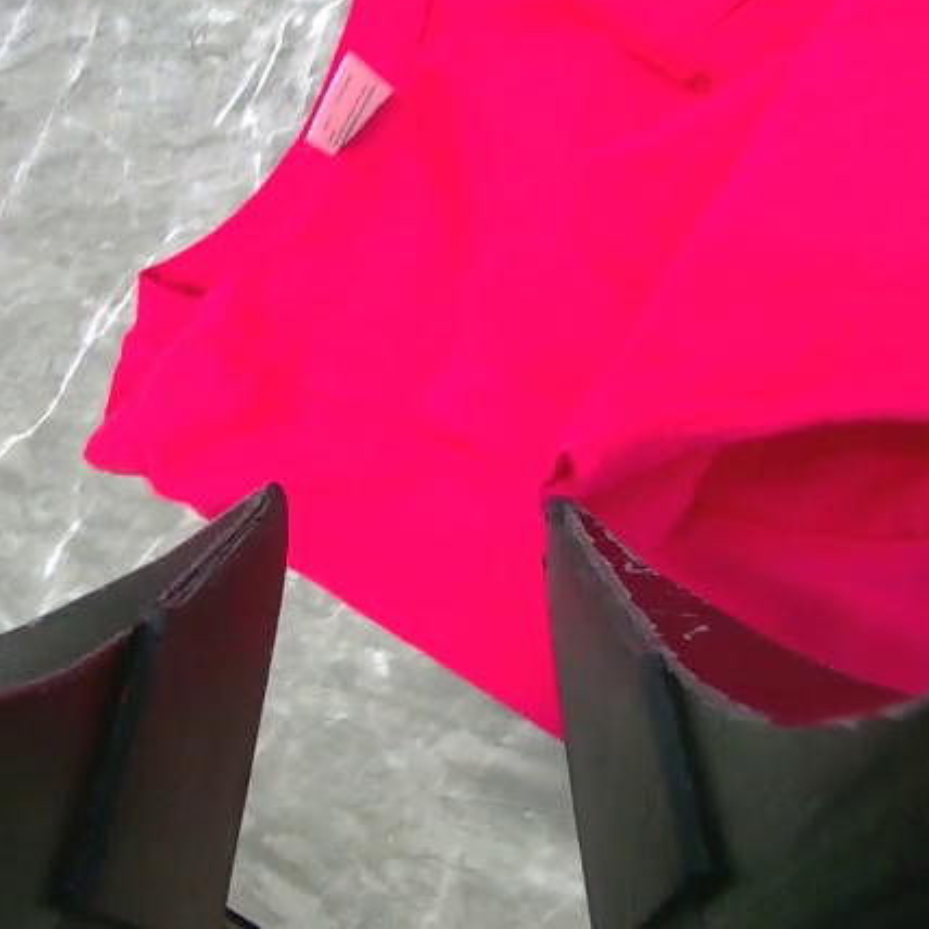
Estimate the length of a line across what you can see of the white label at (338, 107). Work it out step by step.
True span ≈ 2.7 cm
Endpoints: (310, 141), (372, 69)
Span in pixels = sqrt((372 - 310)^2 + (141 - 69)^2) = 95 px
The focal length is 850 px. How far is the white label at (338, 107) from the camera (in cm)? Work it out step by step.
Distance from the camera = focal length * true span / span in pixels = 850 * 2.7 / 95 = 24.2 cm
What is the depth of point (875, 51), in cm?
18.8
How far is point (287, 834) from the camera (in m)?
0.275
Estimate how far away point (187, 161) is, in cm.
28.5
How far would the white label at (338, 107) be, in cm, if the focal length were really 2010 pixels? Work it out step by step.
Distance from the camera = focal length * true span / span in pixels = 2010 * 2.7 / 95 = 57.1 cm
